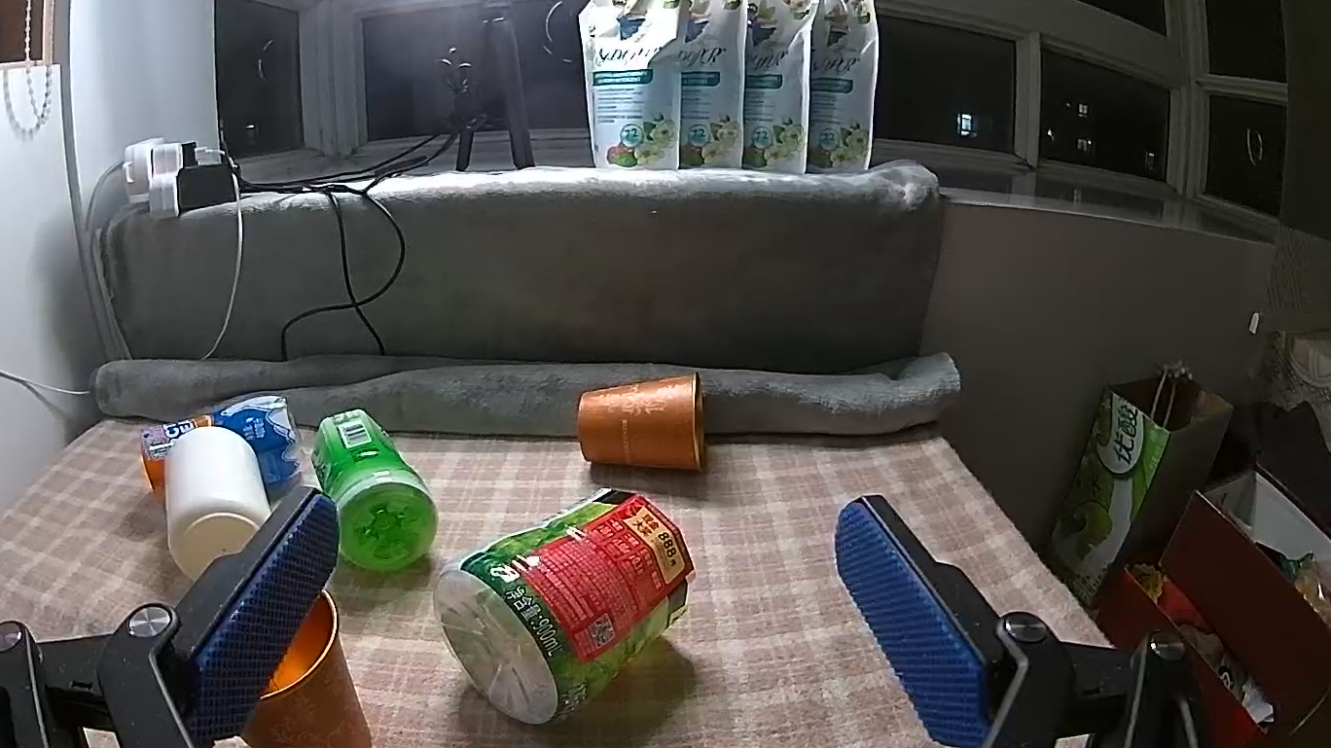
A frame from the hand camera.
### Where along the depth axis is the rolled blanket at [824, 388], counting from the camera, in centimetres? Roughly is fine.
Its depth is about 44 centimetres.

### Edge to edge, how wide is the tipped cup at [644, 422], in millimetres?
I'd estimate 61 millimetres.

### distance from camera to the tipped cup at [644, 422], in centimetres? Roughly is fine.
40 centimetres, roughly.

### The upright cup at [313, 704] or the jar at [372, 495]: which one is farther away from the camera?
The jar, it's more distant.

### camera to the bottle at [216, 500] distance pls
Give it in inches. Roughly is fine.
Depth: 11 inches.

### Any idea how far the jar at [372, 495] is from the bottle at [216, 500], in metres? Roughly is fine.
~0.09 metres

